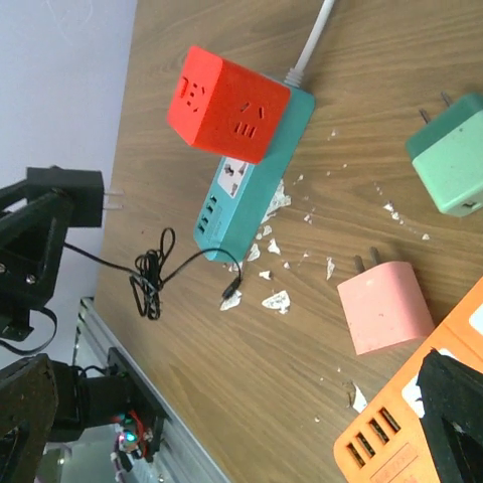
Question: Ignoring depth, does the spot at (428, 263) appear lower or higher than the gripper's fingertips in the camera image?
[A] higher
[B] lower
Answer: [A]

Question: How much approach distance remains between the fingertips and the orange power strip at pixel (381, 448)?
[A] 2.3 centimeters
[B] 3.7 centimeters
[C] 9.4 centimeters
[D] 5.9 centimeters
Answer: [D]

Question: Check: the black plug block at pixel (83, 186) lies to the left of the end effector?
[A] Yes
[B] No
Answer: [A]

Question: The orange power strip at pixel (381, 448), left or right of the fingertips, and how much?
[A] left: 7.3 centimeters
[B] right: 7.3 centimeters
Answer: [B]

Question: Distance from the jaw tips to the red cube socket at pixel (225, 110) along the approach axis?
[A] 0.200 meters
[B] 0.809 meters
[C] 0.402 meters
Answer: [A]

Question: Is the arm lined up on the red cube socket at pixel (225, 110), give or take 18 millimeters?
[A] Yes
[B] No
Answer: [B]

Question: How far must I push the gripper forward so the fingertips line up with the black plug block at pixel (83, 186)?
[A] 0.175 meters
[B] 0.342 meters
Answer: [A]

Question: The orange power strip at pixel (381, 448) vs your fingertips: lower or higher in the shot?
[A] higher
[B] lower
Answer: [B]

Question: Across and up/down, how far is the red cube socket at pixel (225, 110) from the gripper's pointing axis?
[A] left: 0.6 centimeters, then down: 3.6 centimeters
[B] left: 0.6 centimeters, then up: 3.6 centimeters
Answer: [B]

